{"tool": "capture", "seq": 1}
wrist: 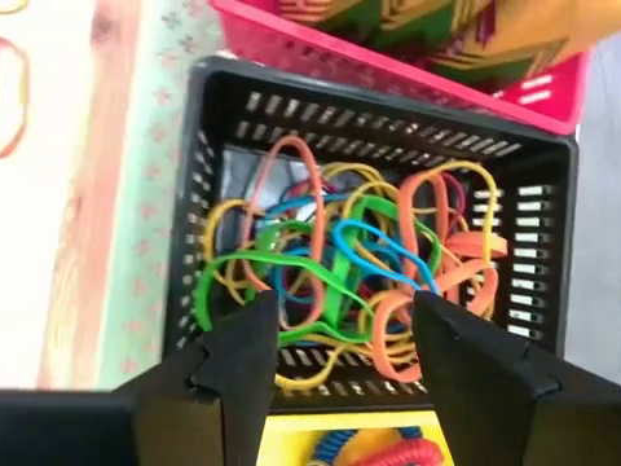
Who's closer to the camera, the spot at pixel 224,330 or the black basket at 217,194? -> The spot at pixel 224,330, I think.
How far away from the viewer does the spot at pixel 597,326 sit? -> It's roughly 1.606 m from the lens.
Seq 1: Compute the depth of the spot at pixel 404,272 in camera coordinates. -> Looks like 0.177 m.
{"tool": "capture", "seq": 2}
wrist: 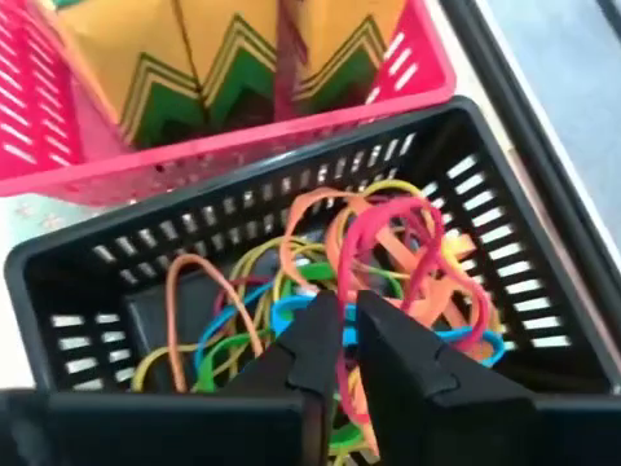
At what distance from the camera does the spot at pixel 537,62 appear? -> Depth: 1.544 m.
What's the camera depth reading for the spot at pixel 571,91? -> That's 1.531 m.
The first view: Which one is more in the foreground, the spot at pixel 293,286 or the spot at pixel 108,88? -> That's the spot at pixel 293,286.
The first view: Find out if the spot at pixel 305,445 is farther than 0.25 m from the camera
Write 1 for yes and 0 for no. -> 0
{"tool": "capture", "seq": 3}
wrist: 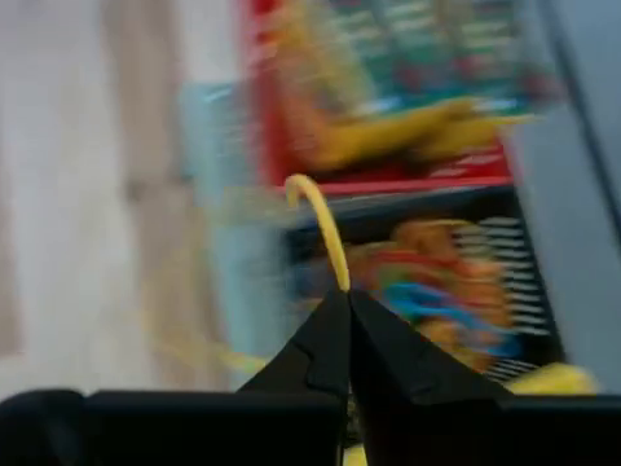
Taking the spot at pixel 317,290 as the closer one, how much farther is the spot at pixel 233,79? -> About 0.177 m.
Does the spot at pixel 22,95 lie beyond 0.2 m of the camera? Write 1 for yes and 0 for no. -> 1
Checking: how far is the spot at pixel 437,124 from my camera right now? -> Looks like 0.213 m.
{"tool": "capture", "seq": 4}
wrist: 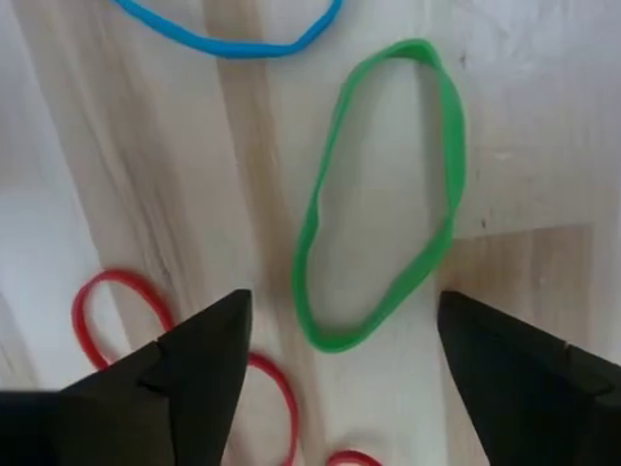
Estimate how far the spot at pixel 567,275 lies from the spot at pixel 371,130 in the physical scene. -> That's roughly 0.057 m.
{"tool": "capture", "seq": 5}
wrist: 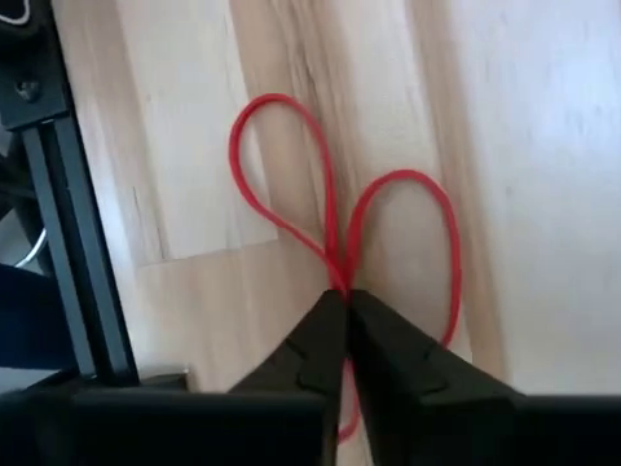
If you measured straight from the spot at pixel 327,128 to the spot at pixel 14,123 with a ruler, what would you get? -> About 0.087 m, straight-line.
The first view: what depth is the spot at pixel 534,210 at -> 0.184 m from the camera.
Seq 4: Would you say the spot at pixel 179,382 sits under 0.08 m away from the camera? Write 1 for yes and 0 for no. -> 1
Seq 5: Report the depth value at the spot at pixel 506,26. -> Its depth is about 0.085 m.
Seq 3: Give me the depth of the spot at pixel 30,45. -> 0.364 m.
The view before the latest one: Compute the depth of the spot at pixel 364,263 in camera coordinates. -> Somewhere near 0.101 m.
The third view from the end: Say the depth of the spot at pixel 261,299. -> It's about 0.245 m away.
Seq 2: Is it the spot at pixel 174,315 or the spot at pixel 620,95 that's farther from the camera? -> The spot at pixel 620,95 is more distant.
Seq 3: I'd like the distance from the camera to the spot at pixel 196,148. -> Estimated at 0.250 m.
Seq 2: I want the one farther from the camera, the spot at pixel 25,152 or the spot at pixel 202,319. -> the spot at pixel 202,319
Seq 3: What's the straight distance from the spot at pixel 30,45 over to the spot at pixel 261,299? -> My estimate is 0.319 m.
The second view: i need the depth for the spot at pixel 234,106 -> Around 0.152 m.
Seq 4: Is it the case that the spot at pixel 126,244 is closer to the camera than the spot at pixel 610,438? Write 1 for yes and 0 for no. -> 0
